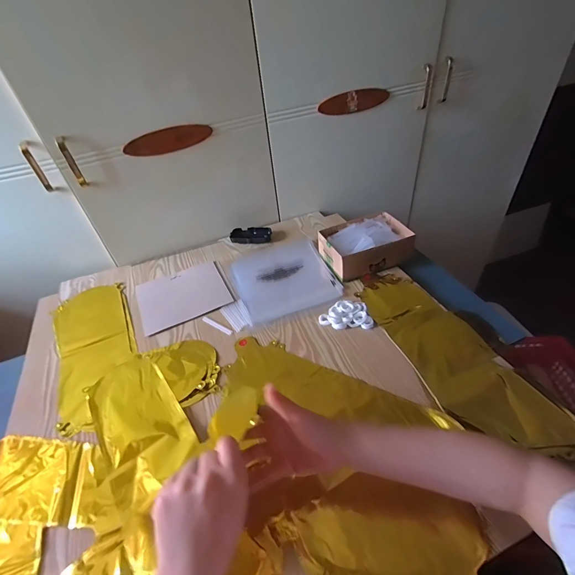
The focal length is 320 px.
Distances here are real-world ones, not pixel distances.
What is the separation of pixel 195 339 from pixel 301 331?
0.21 meters

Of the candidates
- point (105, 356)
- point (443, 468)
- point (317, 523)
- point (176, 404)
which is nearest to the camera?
point (443, 468)

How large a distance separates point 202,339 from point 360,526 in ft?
1.33

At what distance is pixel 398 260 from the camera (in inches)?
29.46

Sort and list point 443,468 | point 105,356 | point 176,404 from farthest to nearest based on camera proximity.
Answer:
point 105,356 > point 176,404 > point 443,468

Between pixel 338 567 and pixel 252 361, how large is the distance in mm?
311

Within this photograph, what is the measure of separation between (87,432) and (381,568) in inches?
18.20

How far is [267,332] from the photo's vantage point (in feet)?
2.10

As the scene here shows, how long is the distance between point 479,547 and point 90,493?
50.7 centimetres

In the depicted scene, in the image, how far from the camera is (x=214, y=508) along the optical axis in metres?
0.26

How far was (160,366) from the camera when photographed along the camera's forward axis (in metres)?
0.59

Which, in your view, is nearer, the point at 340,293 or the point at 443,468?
the point at 443,468

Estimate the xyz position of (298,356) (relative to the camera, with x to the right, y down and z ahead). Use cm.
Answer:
(2.1, 12.7, 58.6)

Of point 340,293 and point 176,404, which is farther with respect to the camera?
point 340,293

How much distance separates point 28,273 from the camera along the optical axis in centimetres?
84.4

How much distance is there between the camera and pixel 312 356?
587 millimetres

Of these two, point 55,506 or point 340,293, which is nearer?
point 55,506

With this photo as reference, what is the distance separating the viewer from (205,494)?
262 millimetres

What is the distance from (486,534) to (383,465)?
0.16 m

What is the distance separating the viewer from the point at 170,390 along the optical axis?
555mm

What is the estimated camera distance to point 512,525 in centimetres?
37.9

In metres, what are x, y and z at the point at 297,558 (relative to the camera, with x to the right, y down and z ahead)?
(0.011, 0.319, 0.374)

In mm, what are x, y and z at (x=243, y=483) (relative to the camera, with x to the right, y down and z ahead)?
(-39, 174, 282)
